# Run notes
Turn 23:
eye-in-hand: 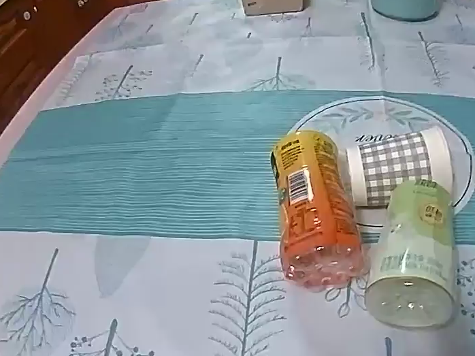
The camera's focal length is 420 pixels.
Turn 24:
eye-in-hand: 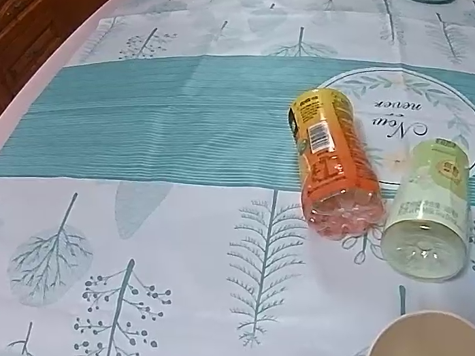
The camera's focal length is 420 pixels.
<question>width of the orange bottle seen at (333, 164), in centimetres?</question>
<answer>5.7 cm.</answer>
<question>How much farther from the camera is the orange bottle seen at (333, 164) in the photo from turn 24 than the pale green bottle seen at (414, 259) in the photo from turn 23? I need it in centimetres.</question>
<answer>4.9 cm.</answer>
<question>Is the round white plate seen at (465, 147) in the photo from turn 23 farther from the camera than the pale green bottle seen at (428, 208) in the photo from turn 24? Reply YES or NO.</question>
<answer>YES.</answer>
